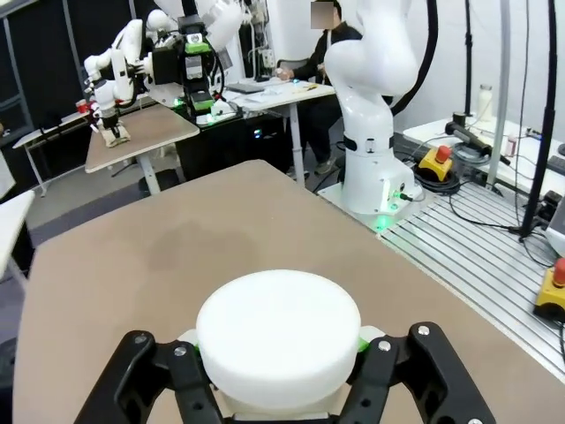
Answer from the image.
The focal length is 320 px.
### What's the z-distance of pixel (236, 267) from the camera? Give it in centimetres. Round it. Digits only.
46

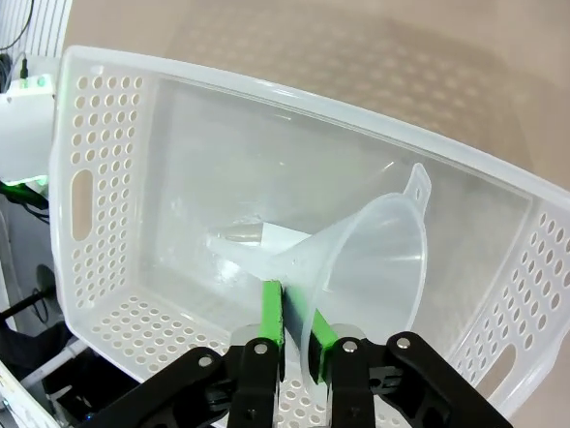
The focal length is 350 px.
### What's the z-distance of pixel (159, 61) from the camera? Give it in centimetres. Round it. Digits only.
14

